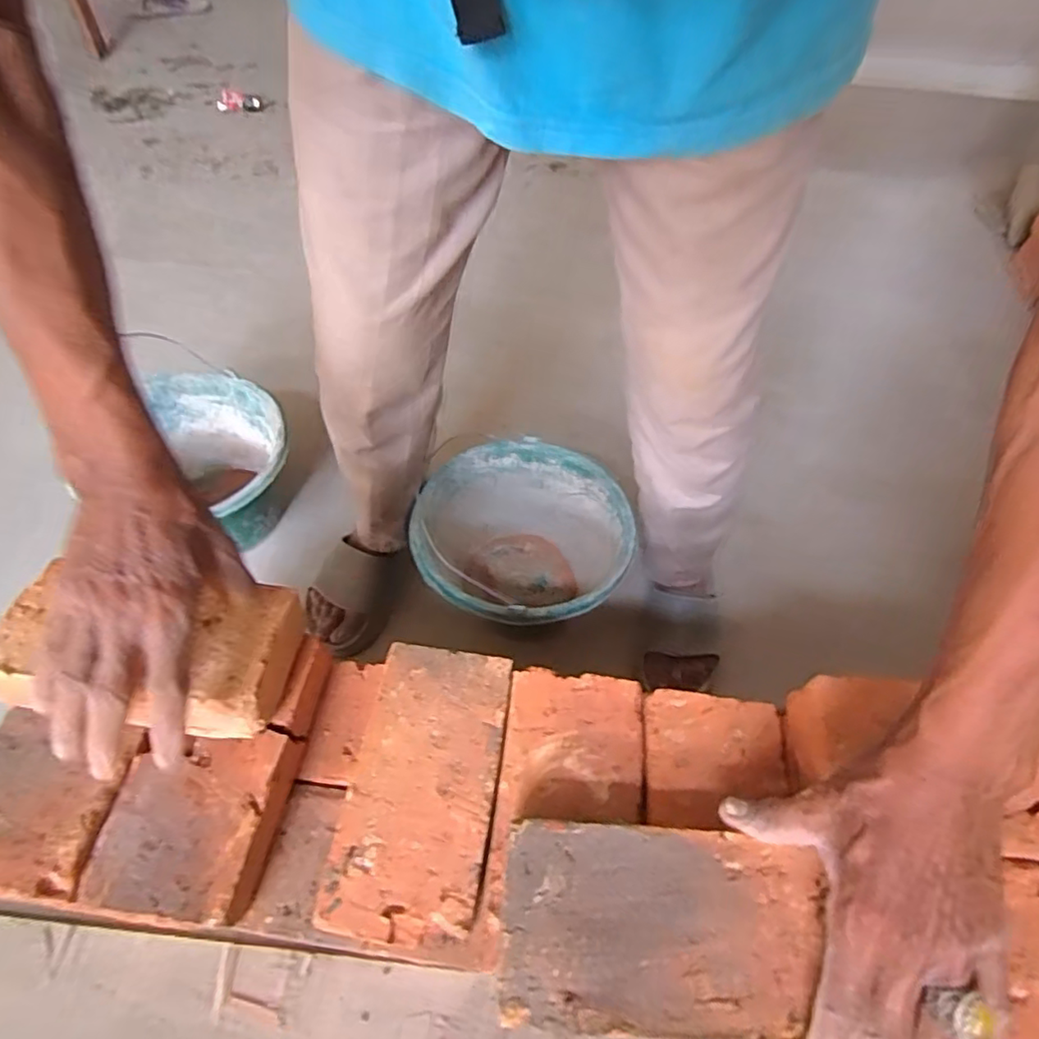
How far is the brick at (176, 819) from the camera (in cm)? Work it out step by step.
Opposite edges: (267, 729), (200, 924)
True size: about 14.4 cm
Size in the image = sqrt((267 - 200)^2 + (924 - 729)^2) = 206 px
Focal length: about 600 px
Distance = focal length * true size / size in the image = 600 * 14.4 / 206 = 41.9 cm
